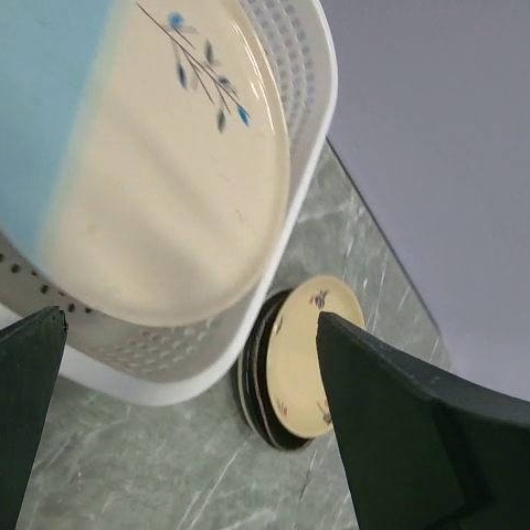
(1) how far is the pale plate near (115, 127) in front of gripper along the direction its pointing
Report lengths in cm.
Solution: 9.4 cm
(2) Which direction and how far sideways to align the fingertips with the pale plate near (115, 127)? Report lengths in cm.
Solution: Left 3.8 cm
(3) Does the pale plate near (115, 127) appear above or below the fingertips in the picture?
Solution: Above
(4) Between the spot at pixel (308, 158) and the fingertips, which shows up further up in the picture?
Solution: The spot at pixel (308, 158)
